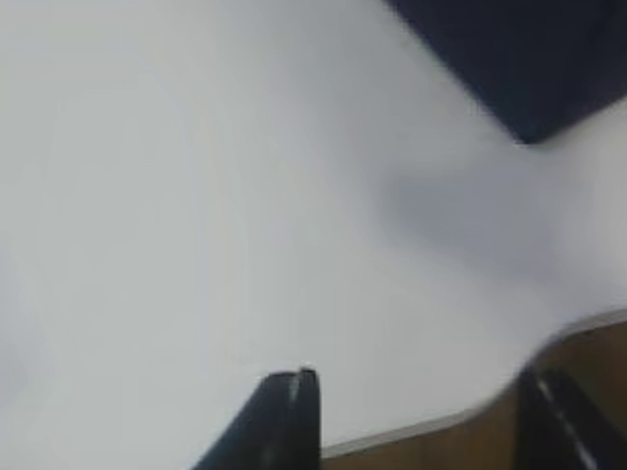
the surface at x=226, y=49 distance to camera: 18 inches
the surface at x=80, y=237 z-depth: 16 inches
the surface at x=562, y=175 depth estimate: 17 inches
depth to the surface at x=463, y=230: 16 inches
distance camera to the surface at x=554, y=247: 16 inches
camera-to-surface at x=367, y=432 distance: 15 inches
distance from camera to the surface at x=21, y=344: 15 inches
